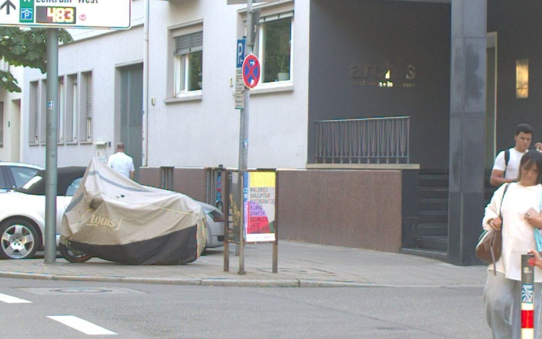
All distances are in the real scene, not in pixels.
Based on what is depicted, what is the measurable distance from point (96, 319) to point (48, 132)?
1277 inches

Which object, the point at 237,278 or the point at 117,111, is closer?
the point at 237,278

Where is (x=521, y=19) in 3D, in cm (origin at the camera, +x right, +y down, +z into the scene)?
(391, -232, 2730)

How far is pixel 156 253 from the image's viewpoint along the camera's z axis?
74.4ft

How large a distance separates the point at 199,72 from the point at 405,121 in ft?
24.9

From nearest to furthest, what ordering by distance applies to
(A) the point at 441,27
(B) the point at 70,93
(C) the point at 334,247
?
(C) the point at 334,247
(A) the point at 441,27
(B) the point at 70,93

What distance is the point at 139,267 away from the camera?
22.5 meters

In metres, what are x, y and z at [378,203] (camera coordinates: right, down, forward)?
(1.61, 0.51, 26.11)

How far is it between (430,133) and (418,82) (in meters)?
0.85

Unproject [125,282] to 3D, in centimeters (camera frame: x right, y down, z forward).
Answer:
(-172, 133, 2045)

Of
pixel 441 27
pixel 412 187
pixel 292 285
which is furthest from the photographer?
pixel 441 27

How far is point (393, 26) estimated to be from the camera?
28718 millimetres

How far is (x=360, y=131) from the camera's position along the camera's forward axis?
89.3 ft

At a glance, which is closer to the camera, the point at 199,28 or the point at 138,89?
the point at 199,28

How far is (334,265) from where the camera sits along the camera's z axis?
22894 millimetres

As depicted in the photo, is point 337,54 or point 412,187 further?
point 337,54

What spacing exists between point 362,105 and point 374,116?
0.94ft

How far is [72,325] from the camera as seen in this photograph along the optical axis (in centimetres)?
1460

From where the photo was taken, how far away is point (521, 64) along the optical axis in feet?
89.5

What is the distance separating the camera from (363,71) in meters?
28.5

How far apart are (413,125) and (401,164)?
0.62 metres

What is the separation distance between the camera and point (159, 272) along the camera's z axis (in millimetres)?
21431

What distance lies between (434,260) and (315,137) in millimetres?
5205
